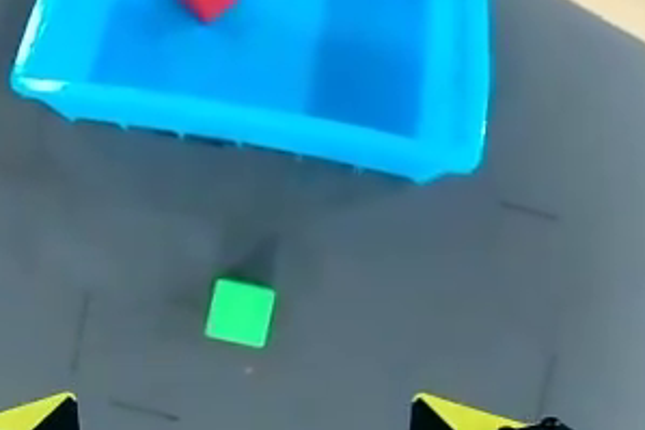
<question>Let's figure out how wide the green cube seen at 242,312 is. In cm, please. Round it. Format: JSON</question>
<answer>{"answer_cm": 3}</answer>
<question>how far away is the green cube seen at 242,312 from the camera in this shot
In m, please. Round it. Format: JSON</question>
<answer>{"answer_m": 0.22}</answer>
